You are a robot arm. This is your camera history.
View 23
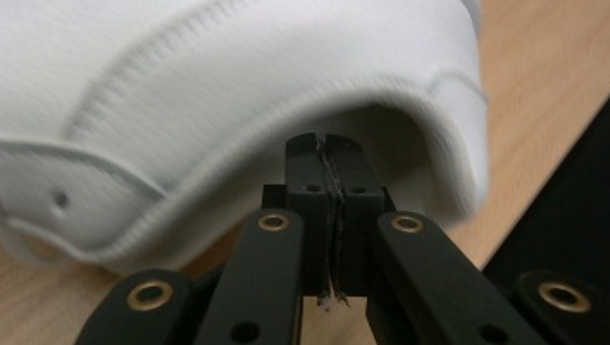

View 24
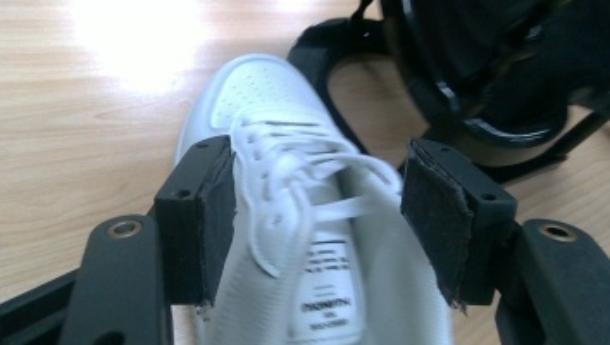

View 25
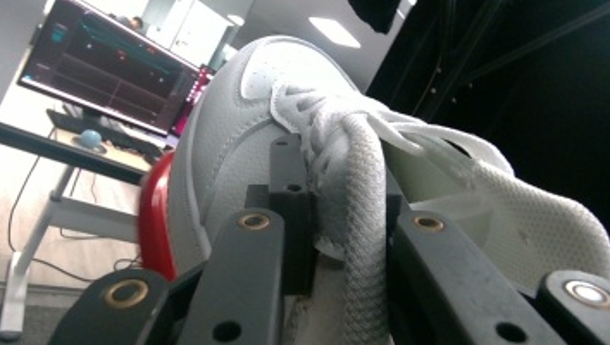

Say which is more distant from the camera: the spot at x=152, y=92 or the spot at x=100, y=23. The spot at x=152, y=92
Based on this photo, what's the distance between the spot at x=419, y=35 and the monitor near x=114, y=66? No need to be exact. 48 inches
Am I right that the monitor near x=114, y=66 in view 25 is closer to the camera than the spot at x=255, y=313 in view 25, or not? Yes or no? No
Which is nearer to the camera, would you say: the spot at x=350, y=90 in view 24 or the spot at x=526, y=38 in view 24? The spot at x=526, y=38 in view 24
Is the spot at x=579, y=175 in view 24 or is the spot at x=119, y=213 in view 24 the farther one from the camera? The spot at x=579, y=175 in view 24
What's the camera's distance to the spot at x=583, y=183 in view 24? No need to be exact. 15 inches
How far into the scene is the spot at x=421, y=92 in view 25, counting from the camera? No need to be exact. 63 inches
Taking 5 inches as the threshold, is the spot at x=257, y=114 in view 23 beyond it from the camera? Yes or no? No
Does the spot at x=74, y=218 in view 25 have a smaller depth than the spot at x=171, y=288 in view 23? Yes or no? No
